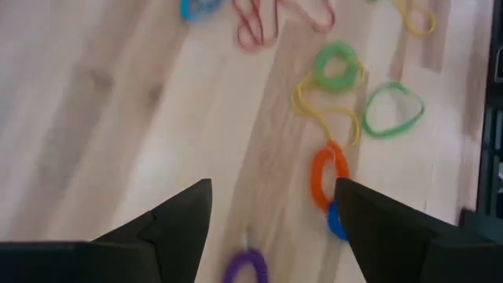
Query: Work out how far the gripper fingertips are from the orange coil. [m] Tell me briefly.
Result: The separation between the fingertips and the orange coil measures 0.141 m.
